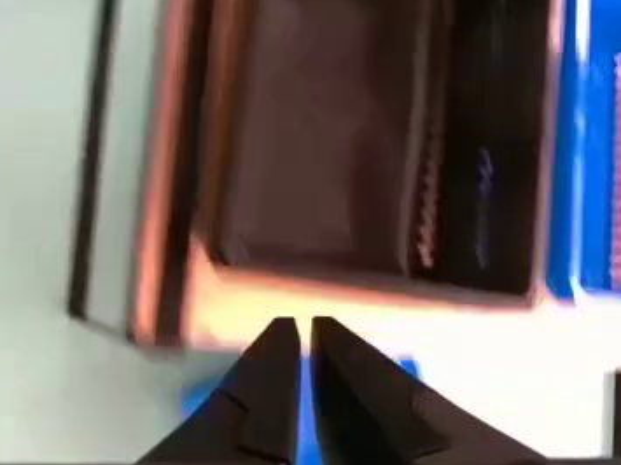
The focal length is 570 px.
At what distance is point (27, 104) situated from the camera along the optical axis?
1.029 feet

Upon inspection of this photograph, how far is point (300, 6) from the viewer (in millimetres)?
236

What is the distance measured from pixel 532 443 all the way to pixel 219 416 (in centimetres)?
49.8

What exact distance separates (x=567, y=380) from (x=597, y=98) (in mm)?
300

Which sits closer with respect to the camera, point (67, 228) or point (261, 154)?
point (261, 154)

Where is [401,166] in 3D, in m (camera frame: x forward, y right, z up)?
(0.252, 0.039, 0.028)

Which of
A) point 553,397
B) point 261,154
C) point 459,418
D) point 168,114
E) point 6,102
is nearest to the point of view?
point 459,418

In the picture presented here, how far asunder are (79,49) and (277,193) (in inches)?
7.46

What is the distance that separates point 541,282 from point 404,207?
0.065m

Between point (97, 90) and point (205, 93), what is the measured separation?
180mm

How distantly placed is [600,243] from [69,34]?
1.043 ft

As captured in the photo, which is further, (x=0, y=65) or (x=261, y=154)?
(x=0, y=65)

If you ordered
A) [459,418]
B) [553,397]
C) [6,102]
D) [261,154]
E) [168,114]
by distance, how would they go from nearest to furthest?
1. [459,418]
2. [168,114]
3. [261,154]
4. [6,102]
5. [553,397]

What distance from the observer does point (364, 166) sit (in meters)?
0.244

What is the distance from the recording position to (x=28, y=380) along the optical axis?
0.984 feet

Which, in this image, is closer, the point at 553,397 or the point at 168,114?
the point at 168,114

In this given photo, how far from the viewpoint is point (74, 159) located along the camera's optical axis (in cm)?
32.4

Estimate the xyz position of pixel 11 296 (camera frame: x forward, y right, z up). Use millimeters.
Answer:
(300, -165, -35)

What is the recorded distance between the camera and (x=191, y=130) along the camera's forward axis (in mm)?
184

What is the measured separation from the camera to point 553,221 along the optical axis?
21.8 centimetres

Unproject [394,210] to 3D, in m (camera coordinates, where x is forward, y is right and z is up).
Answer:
(0.248, 0.035, 0.009)

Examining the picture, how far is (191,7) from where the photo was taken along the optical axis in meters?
0.189

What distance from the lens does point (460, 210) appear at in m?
0.233
